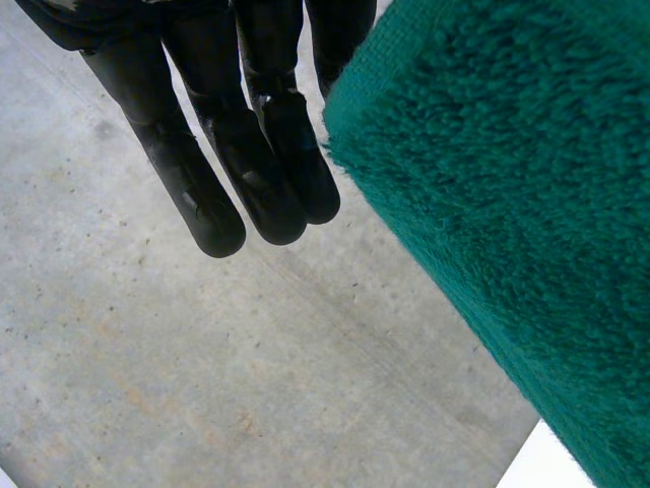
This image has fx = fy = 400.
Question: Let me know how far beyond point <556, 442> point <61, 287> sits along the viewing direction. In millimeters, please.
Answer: 105 mm

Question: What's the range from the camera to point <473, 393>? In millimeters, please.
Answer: 752 mm

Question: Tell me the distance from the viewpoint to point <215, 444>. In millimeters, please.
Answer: 704 mm

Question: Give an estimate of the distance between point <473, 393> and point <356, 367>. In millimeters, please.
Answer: 227 mm

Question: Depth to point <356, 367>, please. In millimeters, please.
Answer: 754 mm

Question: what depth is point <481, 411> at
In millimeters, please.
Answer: 745 mm

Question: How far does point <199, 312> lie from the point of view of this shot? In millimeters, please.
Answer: 764 mm

